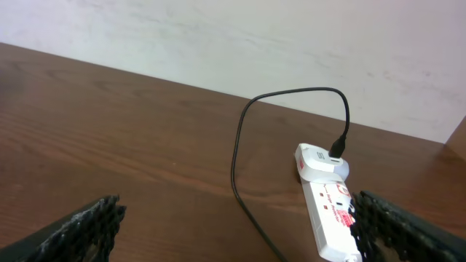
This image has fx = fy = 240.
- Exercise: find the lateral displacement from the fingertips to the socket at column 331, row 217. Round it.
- Right by 13 cm.
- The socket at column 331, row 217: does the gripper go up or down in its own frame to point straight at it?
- Down.
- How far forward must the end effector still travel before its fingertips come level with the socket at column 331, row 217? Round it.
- 15 cm.
